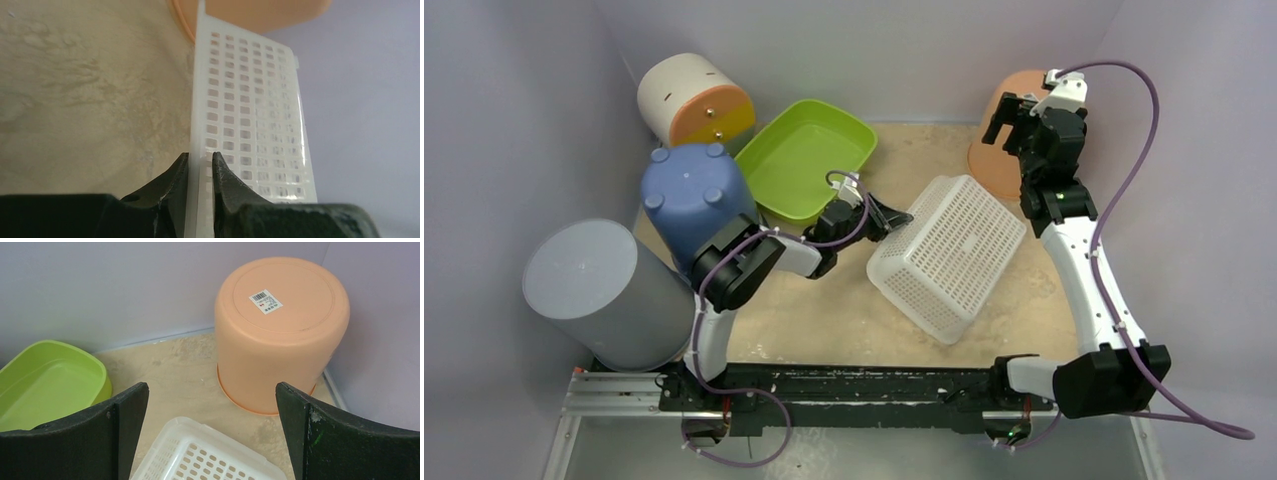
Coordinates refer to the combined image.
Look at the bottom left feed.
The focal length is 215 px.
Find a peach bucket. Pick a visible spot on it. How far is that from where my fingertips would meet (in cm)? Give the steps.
Where the fingertips would meet: pixel (211, 386), depth ≈ 15.0 cm
Peach bucket: pixel (277, 336), depth ≈ 28.8 cm
Forward = object depth − fingertip depth = 28.8 − 15.0 = 13.8 cm
Right of the fingertips ≈ 8.7 cm
Down from the fingertips ≈ -5.3 cm
Total distance = √(forward² + right² + down²) = √(13.8² + 8.7² + (-5.3)²) = 17.2 cm
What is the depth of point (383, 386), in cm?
39.8
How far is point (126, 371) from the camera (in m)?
0.57
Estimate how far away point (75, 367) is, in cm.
59.4
